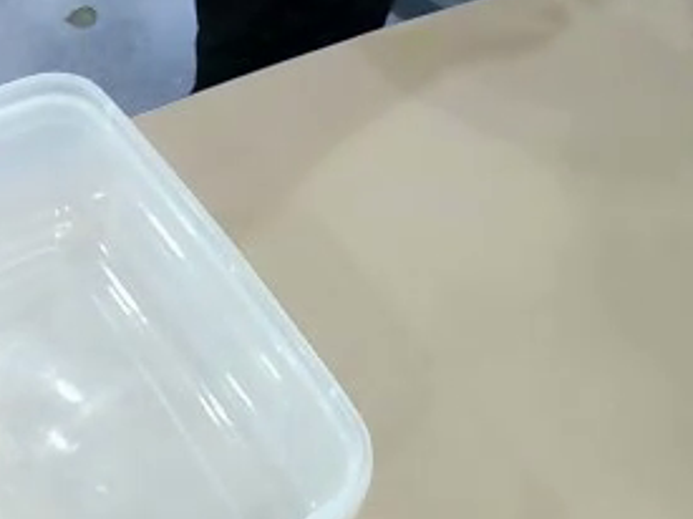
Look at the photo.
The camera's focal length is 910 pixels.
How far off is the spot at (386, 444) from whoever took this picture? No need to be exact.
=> About 541 mm.
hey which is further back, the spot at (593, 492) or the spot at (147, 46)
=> The spot at (147, 46).
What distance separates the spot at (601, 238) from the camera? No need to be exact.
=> About 677 mm.
